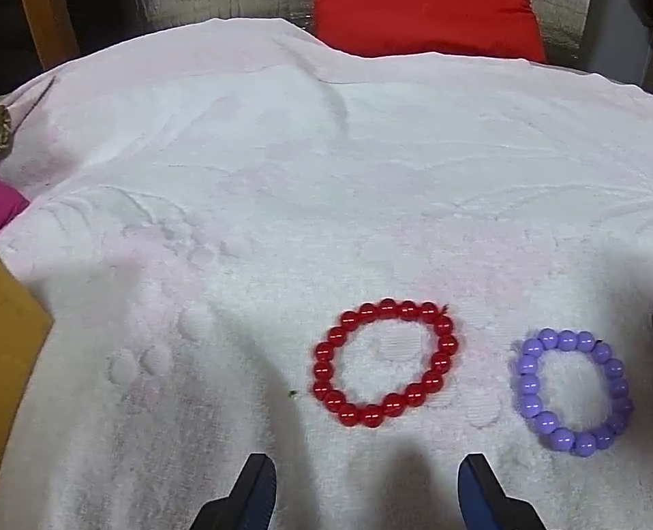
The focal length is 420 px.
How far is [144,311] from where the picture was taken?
20.7cm

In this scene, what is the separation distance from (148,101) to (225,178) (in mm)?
227

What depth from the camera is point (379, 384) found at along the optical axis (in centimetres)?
16.4

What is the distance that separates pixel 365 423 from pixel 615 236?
0.18 meters

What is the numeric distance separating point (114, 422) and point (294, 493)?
9.0cm

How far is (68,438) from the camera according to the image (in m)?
0.16

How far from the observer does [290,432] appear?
155 mm

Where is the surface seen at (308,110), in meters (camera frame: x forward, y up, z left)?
(0.358, 0.139, 0.018)

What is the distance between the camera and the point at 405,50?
0.60 meters

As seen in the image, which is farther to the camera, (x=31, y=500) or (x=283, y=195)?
(x=283, y=195)

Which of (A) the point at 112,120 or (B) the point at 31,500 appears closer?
(B) the point at 31,500

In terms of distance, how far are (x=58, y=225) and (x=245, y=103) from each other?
211 millimetres

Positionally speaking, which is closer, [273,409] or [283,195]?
[273,409]

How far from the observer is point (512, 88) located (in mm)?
397

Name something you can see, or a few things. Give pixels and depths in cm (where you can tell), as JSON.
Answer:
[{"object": "white towel", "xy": [364, 195], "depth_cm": 25.0}, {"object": "red bead bracelet", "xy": [384, 364]}, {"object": "purple bead bracelet", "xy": [572, 390]}]

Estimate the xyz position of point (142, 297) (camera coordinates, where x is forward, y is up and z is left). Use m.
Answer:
(0.214, -0.014, 0.101)

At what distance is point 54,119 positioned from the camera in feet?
1.41

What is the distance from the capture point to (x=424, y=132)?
314 millimetres
